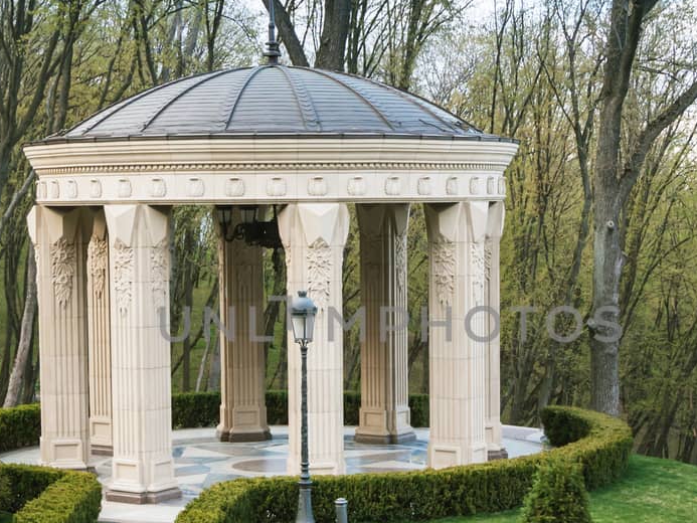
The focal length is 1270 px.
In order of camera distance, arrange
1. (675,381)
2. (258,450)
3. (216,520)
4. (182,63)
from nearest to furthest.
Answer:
(216,520) < (258,450) < (182,63) < (675,381)

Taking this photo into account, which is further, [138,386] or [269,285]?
[269,285]

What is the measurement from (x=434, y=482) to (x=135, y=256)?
5.70 m

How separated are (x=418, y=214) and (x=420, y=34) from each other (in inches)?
272

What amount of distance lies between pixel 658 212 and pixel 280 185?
24886 millimetres

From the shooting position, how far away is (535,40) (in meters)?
37.5

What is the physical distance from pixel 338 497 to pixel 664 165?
24.6 meters

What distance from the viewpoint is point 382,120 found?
1999 centimetres

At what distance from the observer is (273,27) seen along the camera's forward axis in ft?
76.4

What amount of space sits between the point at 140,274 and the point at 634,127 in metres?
19.7

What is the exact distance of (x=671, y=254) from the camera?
4010cm

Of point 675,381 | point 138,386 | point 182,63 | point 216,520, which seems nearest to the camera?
point 216,520

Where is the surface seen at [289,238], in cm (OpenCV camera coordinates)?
(-90, -34, 1956)

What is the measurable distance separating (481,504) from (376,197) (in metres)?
5.02

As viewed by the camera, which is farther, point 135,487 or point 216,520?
point 135,487

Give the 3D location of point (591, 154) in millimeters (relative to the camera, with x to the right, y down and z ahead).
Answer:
(7607, -3338, 39761)

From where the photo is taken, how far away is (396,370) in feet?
82.2

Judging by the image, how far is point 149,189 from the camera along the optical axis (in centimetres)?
1936

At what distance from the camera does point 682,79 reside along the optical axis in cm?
3484

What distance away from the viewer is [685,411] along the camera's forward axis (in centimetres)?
4421

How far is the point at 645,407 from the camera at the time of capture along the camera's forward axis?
134ft

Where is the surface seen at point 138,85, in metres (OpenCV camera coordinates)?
(-6.23, -5.19, 38.30)

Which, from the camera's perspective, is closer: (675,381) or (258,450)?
(258,450)
